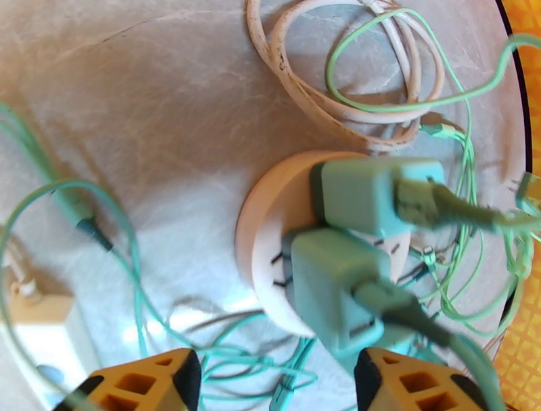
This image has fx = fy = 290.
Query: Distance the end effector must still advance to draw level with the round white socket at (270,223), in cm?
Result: The round white socket at (270,223): 4.9 cm.
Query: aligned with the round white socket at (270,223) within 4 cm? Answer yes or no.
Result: Yes.
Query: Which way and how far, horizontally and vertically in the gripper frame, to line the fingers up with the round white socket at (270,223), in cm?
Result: You'd move 0.3 cm to the left and 2.6 cm up.
